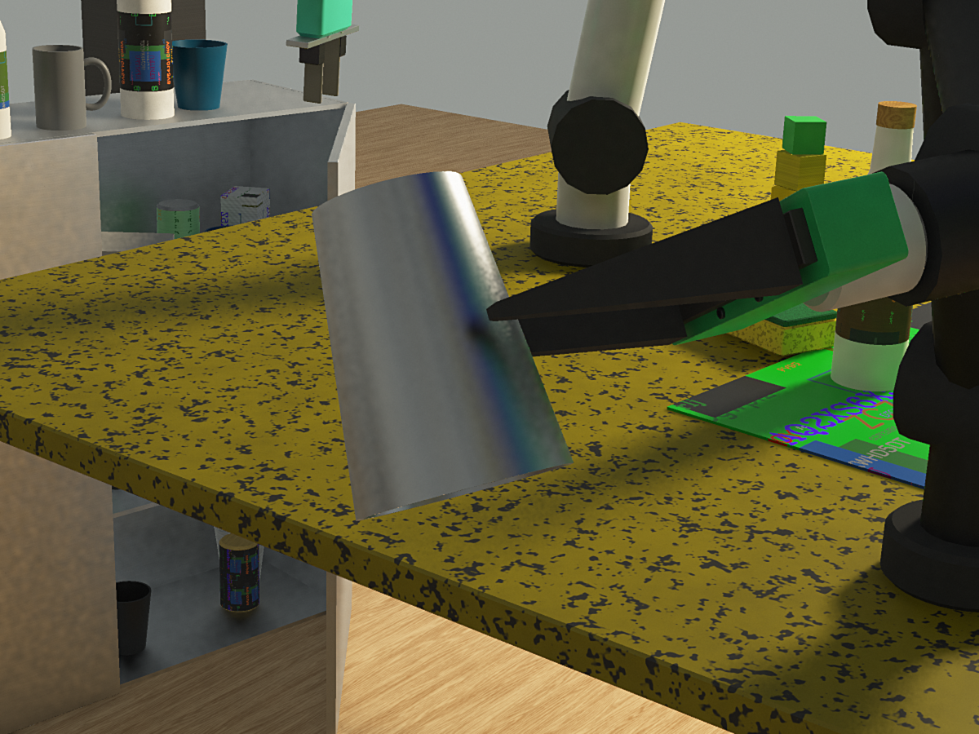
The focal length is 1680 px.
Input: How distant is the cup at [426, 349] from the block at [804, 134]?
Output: 4.1 ft
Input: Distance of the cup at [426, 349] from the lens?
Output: 1.9 ft
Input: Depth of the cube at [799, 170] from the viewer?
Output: 5.8 ft
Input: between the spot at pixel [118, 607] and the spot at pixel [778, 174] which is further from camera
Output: the spot at pixel [118, 607]
